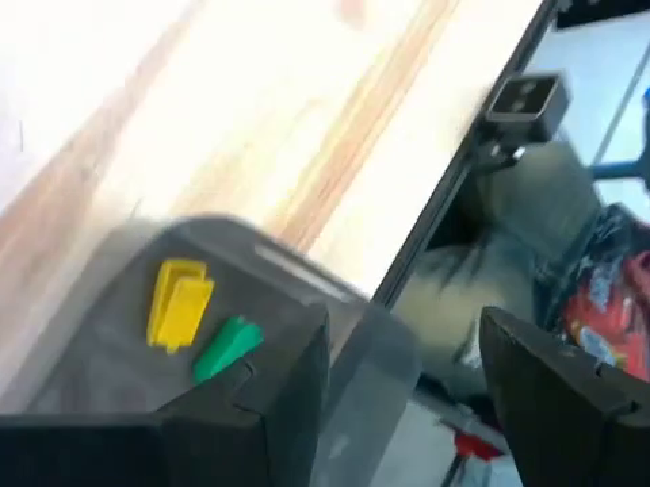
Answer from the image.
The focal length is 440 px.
I'm trying to tell which is farther from the camera, the surface at (356, 233) or the surface at (199, 275). Answer in a sentence.
Of the surface at (356, 233) and the surface at (199, 275), the one with the larger depth is the surface at (356, 233).
Roughly how far is the surface at (6, 395) from the surface at (317, 254) in the actual scene in cm? Answer in a sentence.
As the crow flies, the surface at (6, 395) to the surface at (317, 254) is 16.4 centimeters.
How far would I have to move to get from the surface at (199, 275) to the surface at (209, 394) in a straight line in cm? Answer in a sentence.
The vector from the surface at (199, 275) to the surface at (209, 394) has a length of 16.4 centimeters.
Which is the more distant of the surface at (421, 22) and the surface at (209, 394)? Answer in a sentence.
Given the surface at (421, 22) and the surface at (209, 394), the farther one from the lens is the surface at (421, 22).
Next, the distance between the surface at (356, 233) and the surface at (421, 22). I need it in cm. Answer in a sentence.
In the real scene, the surface at (356, 233) and the surface at (421, 22) are separated by 15.6 centimeters, point to point.
How far is the surface at (317, 254) from where the picture was taken in cm? Answer in a sentence.
The distance from the camera to the surface at (317, 254) is 27.9 centimeters.
